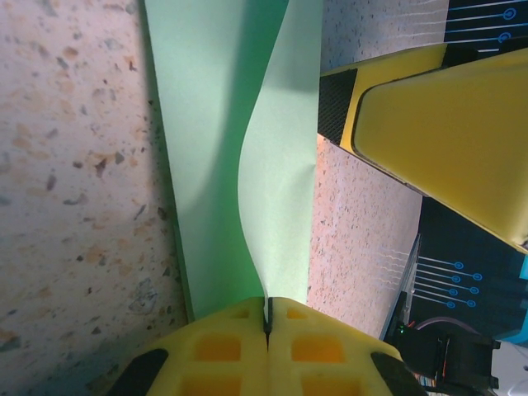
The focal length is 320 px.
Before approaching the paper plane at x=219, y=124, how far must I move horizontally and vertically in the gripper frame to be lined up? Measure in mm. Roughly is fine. Go 12 millimeters to the left and 53 millimeters up.
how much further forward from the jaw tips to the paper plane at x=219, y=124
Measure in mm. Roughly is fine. About 11 millimeters, forward only.
